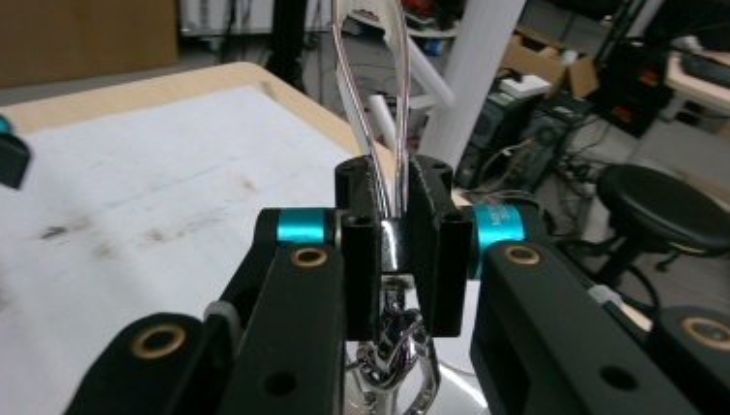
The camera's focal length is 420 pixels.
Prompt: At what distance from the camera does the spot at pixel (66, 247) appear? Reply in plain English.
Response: Maybe 305 mm.

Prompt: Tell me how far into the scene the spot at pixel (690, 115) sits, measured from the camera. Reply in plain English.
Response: Depth: 1988 mm.

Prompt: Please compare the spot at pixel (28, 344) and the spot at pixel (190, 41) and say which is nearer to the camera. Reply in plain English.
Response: The spot at pixel (28, 344) is nearer the lens.

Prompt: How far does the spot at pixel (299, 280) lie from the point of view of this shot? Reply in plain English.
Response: Depth: 68 mm.

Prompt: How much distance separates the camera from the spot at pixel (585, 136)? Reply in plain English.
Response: About 2065 mm.

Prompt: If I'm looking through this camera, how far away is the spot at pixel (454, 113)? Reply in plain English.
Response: Around 184 mm.

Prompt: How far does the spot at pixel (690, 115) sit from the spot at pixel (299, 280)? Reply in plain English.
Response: 2492 mm or so.

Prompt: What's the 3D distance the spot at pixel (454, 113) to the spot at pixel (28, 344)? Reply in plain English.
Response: approx 280 mm

